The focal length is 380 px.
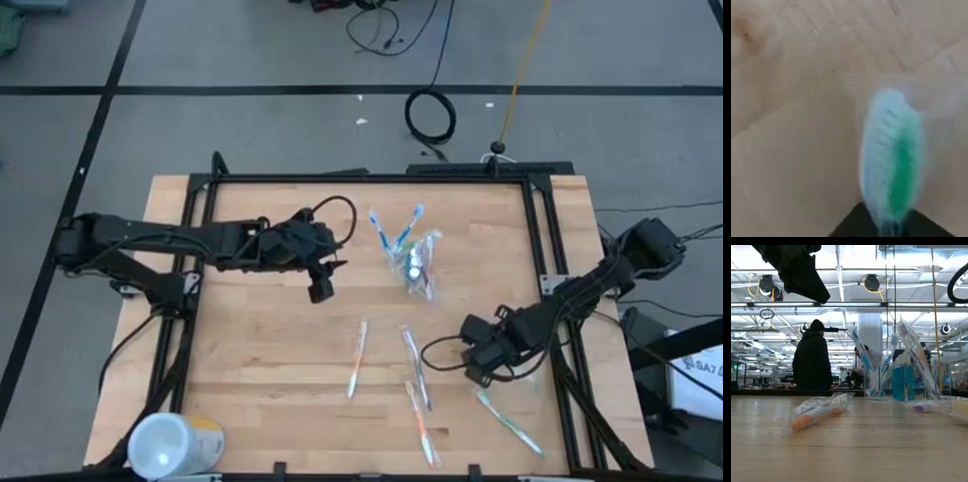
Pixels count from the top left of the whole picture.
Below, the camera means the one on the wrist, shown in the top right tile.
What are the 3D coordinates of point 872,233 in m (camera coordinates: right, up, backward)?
(0.005, -0.026, -0.082)

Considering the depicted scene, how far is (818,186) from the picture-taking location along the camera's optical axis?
103 mm

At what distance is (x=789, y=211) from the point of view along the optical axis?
0.339 ft

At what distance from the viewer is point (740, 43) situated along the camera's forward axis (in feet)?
0.321

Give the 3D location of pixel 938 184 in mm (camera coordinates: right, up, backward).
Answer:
(25, -19, -104)

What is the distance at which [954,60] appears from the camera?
0.100m

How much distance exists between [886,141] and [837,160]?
1.4cm

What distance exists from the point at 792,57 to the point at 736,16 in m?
0.017

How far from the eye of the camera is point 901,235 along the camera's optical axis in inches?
3.49

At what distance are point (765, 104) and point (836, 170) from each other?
26 millimetres

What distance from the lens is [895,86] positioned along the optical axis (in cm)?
10.0

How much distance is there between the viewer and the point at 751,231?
0.340 ft

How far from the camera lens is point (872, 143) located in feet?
0.334
